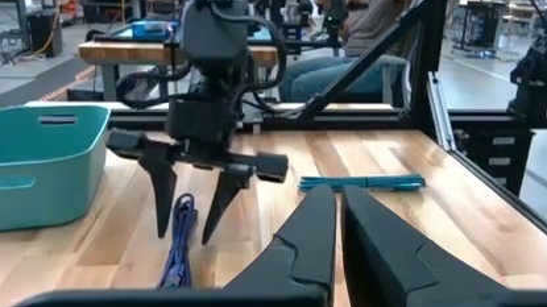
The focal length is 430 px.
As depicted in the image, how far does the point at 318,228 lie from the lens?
0.08 m

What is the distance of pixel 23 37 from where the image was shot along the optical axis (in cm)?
462.5

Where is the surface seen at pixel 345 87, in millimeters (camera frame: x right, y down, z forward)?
(128, -116, 739)

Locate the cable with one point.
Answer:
[177, 258]

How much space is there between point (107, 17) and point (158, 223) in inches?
185.51

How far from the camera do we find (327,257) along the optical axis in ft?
0.23

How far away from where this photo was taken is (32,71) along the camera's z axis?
4.60 m

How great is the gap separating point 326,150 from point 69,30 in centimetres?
503.7

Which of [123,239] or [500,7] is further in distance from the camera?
[500,7]

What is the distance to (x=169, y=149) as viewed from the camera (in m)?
0.45

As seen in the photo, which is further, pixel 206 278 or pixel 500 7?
pixel 500 7

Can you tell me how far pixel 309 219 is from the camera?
0.278 feet

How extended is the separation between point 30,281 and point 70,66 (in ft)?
16.47

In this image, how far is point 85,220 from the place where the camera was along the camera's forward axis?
477 millimetres

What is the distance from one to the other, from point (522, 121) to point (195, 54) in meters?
0.66

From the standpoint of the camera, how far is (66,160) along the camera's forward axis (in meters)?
0.43

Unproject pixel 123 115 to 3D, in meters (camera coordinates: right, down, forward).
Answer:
(-0.265, -0.069, 0.778)
